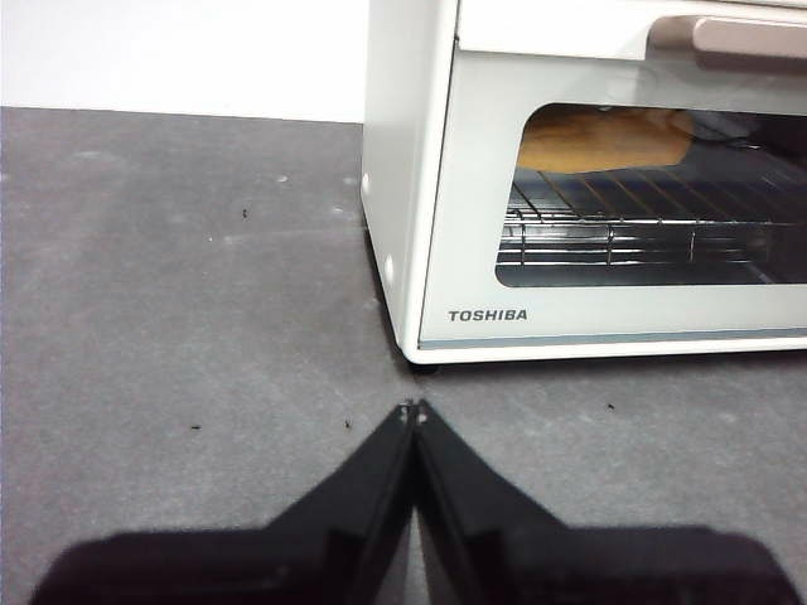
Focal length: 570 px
Find the left/right offset of the handle relative to the tips of the gripper. I need it in inches. Round it. Number only. Positive means right.
Answer:
4
How far ahead along the tool axis is the handle from the TCP, in inches? Round it. Number only.
Answer:
4
